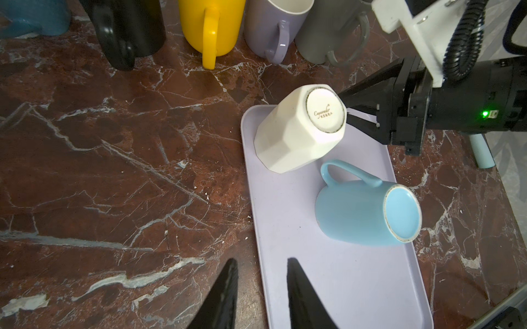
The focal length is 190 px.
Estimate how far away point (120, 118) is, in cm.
22.8
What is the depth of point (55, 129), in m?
0.206
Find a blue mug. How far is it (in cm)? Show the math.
Position in the image: (356, 213)
Edge pixels: (362, 244), (375, 176)
Size in pixels = √((375 - 362)² + (244 - 176)²) = 69 px
Actual size ≈ 8.0 cm
Depth = focal length × actual size / size in pixels = 190 × 8.0 / 69 = 22.0 cm
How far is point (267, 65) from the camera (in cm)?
31.2
